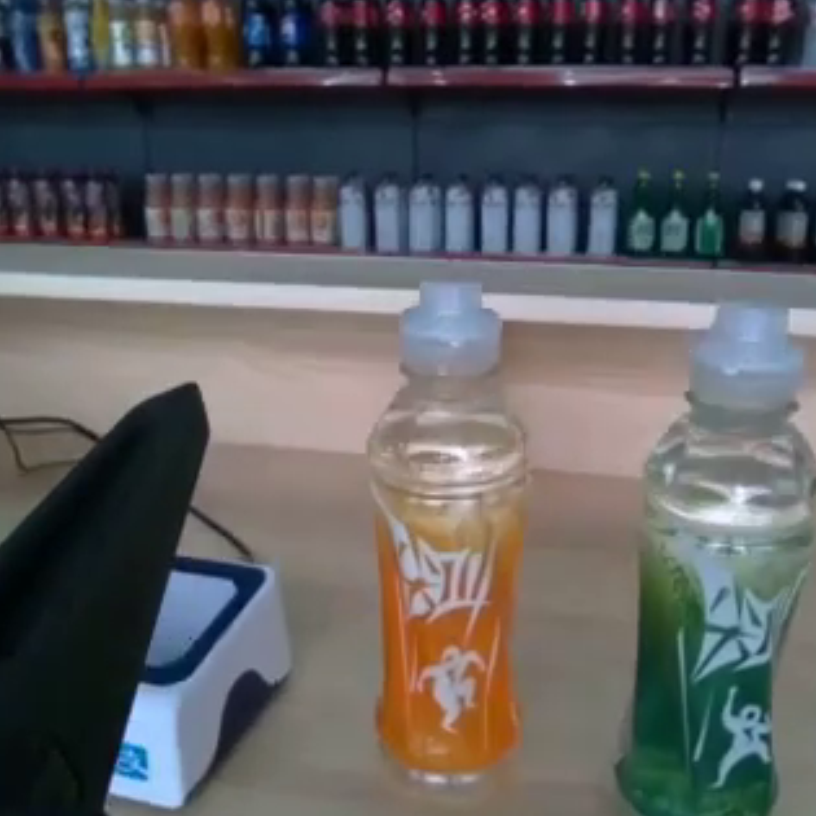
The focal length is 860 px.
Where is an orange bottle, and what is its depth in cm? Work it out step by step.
Pixel: (446, 573)
Endpoints: (376, 533), (521, 533)
Size in pixels = 521 − 376 = 145 px
True size ≈ 5.8 cm
Depth = focal length × true size ÷ size in pixels = 860 × 5.8 ÷ 145 = 34.4 cm
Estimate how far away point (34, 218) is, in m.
2.47
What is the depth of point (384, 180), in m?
2.25
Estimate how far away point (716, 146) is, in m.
2.18
